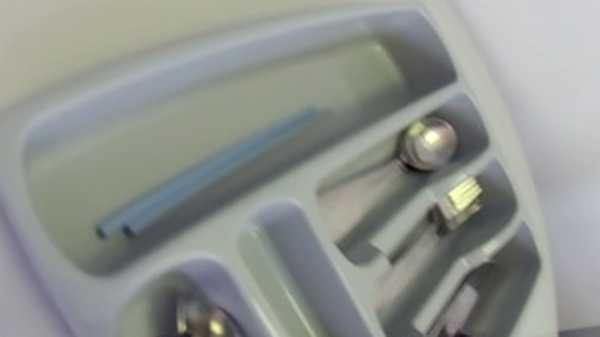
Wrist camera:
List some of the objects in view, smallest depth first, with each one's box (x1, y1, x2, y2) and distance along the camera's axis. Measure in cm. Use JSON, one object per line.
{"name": "blue chopstick", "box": [94, 108, 327, 239], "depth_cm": 19.8}
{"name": "metal spoon", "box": [322, 116, 459, 239], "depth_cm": 36.6}
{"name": "metal fork", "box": [376, 176, 482, 313], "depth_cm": 37.9}

